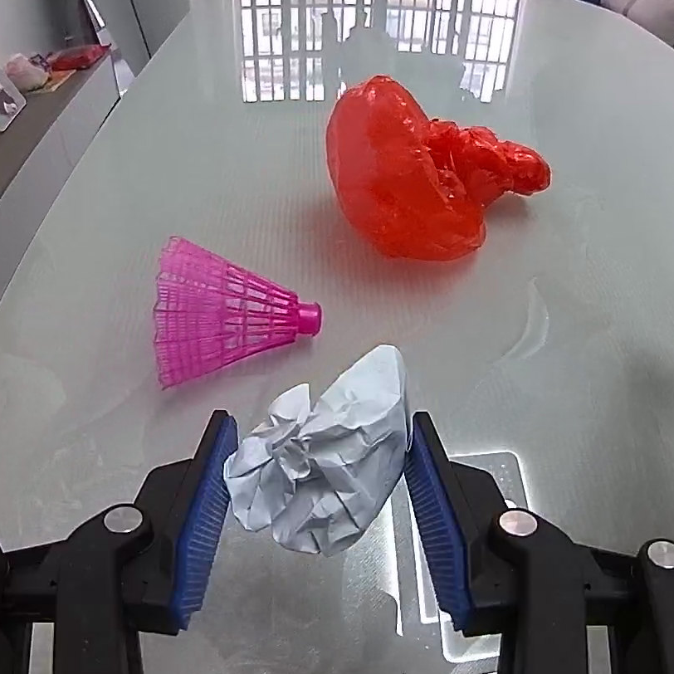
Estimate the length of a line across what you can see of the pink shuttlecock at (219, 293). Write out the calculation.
Physical size ≈ 5.1 cm
Edge pixels: (202, 247), (244, 359)
Size in pixels = √((244 − 202)² + (359 − 247)²) = 120 px
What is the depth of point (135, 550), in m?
0.070
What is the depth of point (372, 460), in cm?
10.2
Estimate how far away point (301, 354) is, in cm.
22.4
